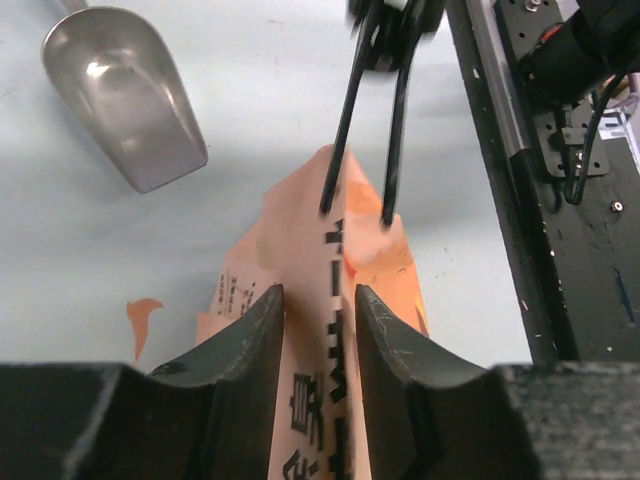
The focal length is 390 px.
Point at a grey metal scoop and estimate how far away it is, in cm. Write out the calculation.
Position in the image: (125, 95)
Edges: (83, 125), (174, 64)
Span in the image = sqrt((174 - 83)**2 + (125 - 64)**2) = 110 px
Actual span ~ 7.8 cm
Depth = focal length * actual span / span in the image = 390 * 7.8 / 110 = 27.7 cm
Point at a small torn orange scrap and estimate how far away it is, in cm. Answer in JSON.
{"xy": [143, 312], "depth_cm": 27.0}
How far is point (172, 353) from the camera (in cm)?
26.7
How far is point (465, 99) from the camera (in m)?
0.367
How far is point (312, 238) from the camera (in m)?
0.146
